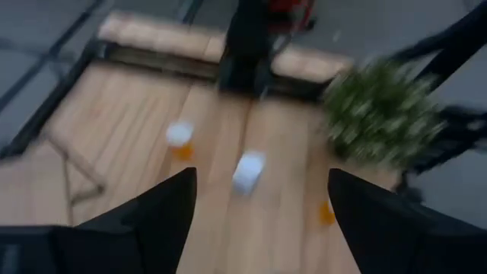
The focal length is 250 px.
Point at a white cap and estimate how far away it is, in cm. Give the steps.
Pixel: (178, 133)
Endpoints: (166, 134), (192, 134)
Apparent size = 192 - 166 = 26 px
True size ≈ 4.5 cm
Depth = focal length × true size / apparent size = 250 × 4.5 / 26 = 43.3 cm
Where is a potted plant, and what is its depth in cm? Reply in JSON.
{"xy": [384, 125], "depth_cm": 35.5}
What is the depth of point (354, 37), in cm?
216.4
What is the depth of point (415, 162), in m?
0.679
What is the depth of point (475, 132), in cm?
58.6
